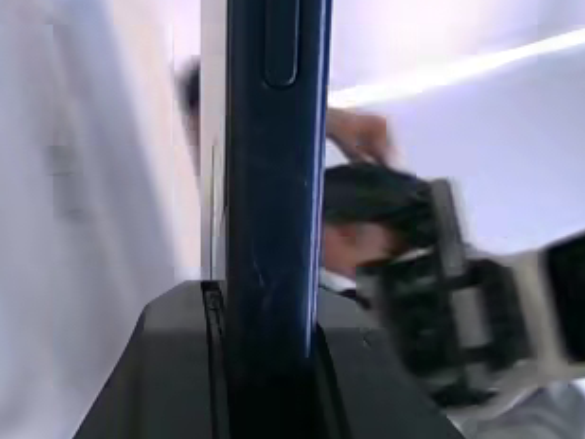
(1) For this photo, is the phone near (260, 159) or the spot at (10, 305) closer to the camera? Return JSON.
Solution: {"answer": "phone near (260, 159)"}
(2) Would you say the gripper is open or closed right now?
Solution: The gripper is closed around an object.
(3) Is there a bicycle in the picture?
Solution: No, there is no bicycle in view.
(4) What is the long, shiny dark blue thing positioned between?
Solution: Between the gripper's jaws
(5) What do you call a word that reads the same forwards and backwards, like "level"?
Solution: A palindrome
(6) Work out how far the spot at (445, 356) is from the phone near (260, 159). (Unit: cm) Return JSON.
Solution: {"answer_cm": 20.3}
